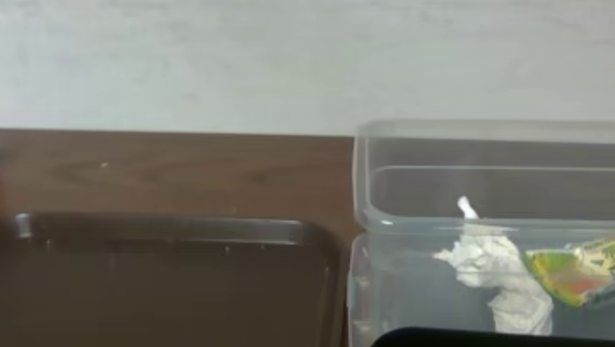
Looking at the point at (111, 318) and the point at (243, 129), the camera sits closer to the point at (111, 318).
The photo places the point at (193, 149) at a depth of 24 inches.
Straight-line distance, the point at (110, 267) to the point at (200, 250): 3 inches.
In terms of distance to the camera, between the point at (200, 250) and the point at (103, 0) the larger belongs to the point at (103, 0).
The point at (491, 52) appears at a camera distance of 22 inches.
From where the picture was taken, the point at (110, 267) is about 16 inches away.
